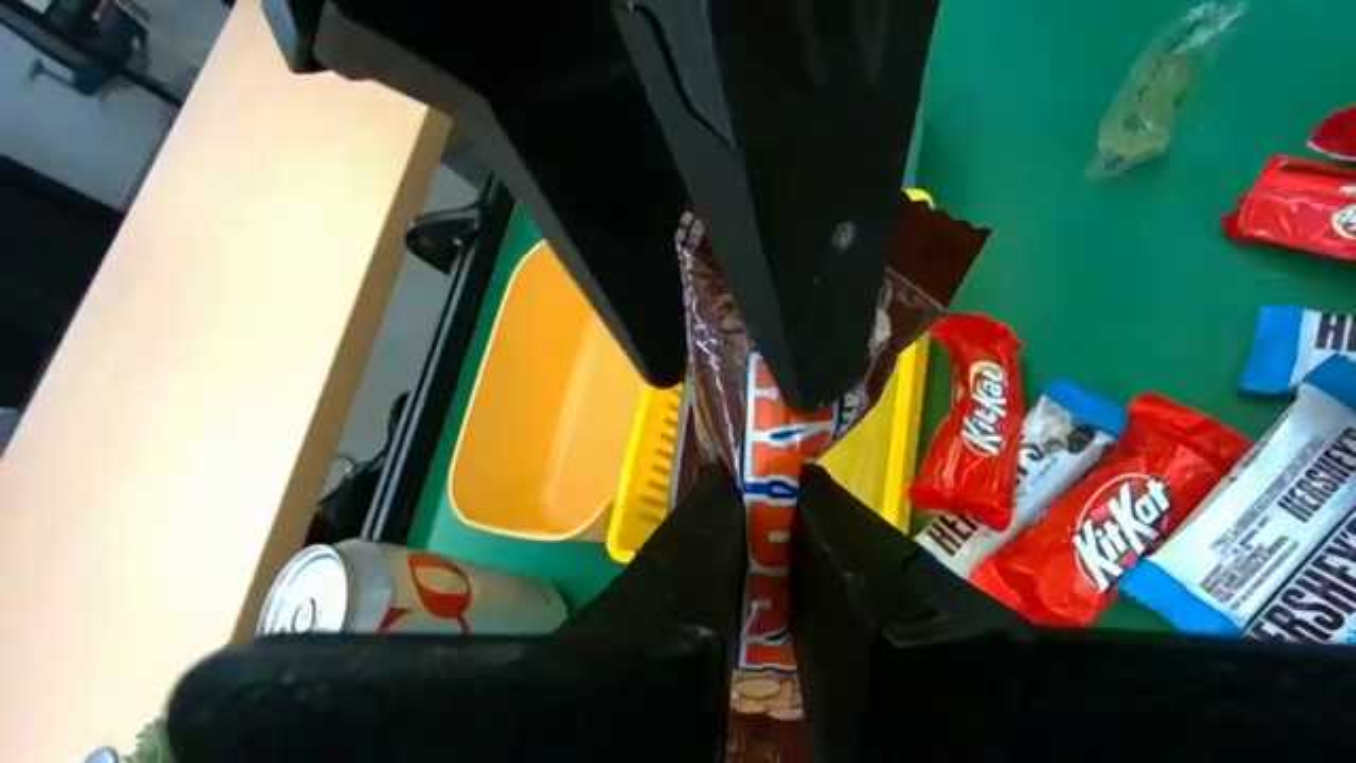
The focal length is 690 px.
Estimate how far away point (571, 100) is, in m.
0.117
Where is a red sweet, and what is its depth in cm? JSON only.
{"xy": [967, 475], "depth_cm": 24.3}
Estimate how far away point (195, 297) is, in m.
0.778
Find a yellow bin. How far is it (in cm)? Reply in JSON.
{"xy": [539, 454], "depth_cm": 37.4}
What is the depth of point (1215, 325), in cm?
23.6
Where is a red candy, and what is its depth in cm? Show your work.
Position in the image: (1297, 208)
Opposite edges: (1287, 247), (1303, 159)
Size in the image = √((1303 − 1287)² + (247 − 159)²) = 89 px
True size ≈ 3.0 cm
Distance = focal length × true size / size in the image = 690 × 3.0 / 89 = 23.3 cm
